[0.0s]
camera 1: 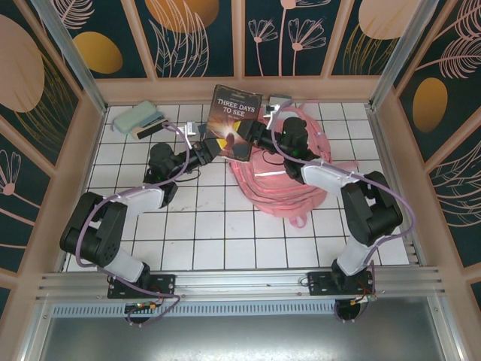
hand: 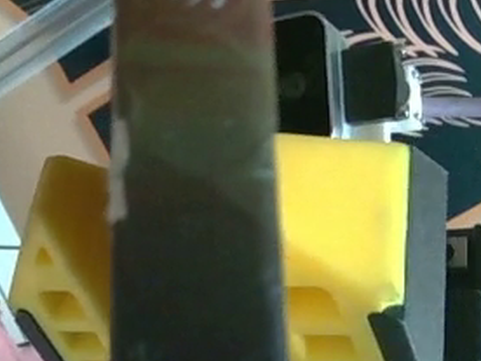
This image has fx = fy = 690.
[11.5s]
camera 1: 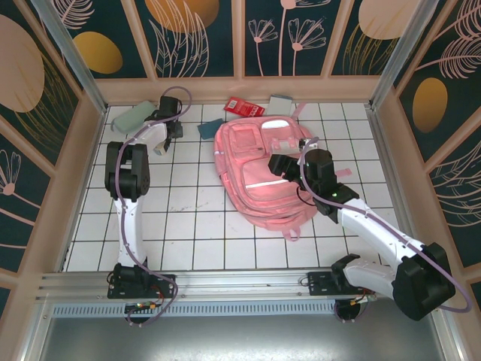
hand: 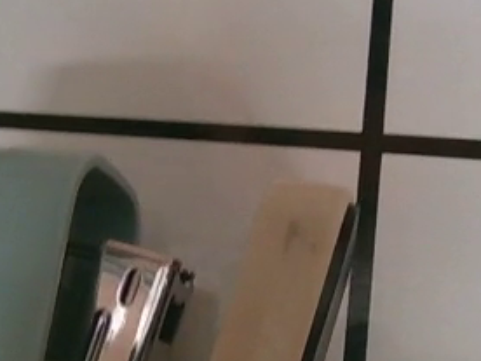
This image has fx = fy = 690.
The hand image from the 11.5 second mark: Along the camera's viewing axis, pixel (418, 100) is 5 inches out.
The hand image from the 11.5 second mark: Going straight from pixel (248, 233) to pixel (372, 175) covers 1 inch.
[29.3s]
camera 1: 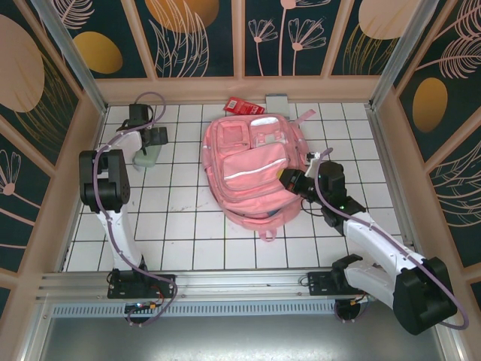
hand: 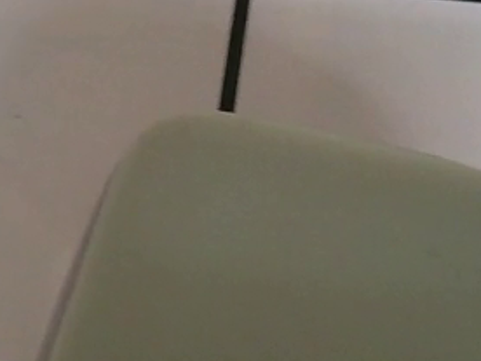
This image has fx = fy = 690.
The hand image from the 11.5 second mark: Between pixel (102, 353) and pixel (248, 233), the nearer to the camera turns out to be pixel (102, 353).
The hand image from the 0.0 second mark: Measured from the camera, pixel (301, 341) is 5 inches away.
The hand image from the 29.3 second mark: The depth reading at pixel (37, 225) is 6 inches.
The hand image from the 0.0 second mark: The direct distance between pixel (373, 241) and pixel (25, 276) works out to 3 inches.
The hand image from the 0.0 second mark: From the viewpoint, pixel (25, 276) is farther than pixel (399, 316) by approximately 1 inch.
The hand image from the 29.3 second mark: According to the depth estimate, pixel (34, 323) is 6 inches from the camera.
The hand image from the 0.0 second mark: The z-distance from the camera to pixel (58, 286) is 6 inches.
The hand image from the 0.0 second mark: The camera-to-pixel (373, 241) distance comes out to 5 inches.
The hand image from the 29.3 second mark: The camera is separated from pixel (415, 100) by 6 inches.
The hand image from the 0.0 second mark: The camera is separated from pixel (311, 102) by 8 inches.
